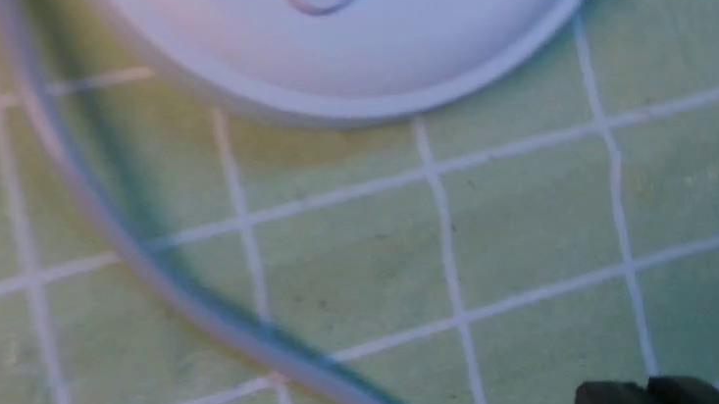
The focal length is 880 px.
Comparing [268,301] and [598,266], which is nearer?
[268,301]

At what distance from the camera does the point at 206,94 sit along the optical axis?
0.193m

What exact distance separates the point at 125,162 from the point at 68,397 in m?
0.055

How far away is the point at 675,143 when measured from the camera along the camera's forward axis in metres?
0.245

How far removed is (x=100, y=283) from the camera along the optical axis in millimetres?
200

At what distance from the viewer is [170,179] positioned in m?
0.205

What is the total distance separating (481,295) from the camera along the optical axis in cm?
22.7

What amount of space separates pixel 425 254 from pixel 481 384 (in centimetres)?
3.7

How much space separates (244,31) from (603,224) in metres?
0.112

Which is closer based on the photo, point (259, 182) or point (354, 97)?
point (354, 97)

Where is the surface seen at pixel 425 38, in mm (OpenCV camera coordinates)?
(14, -36, 195)

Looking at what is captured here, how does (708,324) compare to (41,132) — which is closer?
(41,132)

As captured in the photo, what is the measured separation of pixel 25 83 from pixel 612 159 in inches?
5.87

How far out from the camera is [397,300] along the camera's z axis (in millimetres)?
221

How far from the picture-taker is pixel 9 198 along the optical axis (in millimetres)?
196

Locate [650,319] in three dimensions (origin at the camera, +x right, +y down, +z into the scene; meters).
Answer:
(0.078, 0.031, 0.242)

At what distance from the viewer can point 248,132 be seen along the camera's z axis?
0.211m

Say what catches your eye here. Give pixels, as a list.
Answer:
- white power cord (168, 282)
